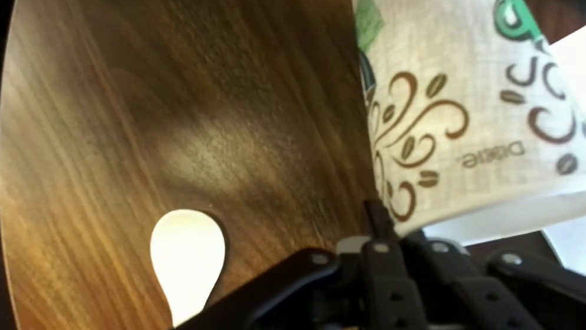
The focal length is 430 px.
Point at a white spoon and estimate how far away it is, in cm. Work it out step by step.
Position in the image: (187, 243)
Edges: (155, 275), (224, 251)
Span in the image = sqrt((224 - 155)^2 + (275 - 251)^2) = 73 px
Real span ≈ 3.7 cm
Distance = focal length * real span / span in the image = 430 * 3.7 / 73 = 21.8 cm
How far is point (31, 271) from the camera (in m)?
0.23
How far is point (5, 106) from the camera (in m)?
0.22
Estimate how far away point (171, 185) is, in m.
0.23
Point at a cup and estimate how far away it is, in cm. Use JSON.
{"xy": [494, 167], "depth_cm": 12.4}
